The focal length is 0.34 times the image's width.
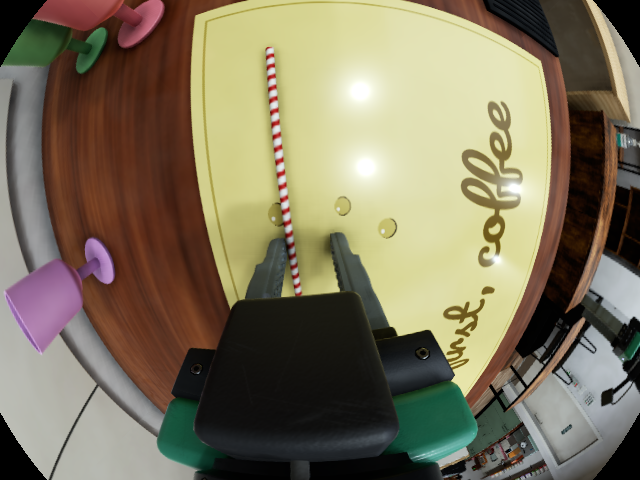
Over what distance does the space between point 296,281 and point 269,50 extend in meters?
0.178

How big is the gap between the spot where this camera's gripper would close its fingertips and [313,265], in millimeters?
18

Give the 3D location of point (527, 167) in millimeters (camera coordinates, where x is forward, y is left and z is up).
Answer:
(150, -222, 78)

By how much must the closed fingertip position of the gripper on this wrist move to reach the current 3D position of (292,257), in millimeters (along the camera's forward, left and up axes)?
(-3, 12, -9)

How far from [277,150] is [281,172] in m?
0.016

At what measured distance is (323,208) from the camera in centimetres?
15.9

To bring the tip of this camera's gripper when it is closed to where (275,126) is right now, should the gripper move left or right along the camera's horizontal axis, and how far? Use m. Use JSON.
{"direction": "left", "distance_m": 0.021}

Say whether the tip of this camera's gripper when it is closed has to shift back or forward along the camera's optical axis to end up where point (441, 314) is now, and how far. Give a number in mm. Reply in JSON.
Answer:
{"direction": "forward", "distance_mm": 38}

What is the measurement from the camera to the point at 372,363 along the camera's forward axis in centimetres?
3.1

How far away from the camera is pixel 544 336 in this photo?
0.884 m

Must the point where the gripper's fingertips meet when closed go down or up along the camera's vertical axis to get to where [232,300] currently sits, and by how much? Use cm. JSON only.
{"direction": "down", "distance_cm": 5.1}

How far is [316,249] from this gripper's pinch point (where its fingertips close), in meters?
0.008

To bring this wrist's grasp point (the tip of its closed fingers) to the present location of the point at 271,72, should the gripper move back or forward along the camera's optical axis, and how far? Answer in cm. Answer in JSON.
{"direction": "back", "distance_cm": 5.2}

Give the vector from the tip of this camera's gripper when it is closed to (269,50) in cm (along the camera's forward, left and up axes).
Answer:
(-5.9, 2.6, 13.6)

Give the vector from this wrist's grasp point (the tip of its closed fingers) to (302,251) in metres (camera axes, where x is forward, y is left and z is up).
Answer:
(0.002, 0.004, -0.005)

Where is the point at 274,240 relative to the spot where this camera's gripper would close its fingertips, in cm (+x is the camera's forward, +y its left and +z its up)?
(-0.9, 2.4, 0.4)

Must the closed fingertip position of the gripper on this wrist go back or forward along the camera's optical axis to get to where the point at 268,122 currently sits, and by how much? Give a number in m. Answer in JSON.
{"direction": "back", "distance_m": 0.034}

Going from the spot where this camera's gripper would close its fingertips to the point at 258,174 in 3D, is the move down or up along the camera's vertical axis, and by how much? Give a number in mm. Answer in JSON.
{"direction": "up", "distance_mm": 51}

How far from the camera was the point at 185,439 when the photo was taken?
29 millimetres
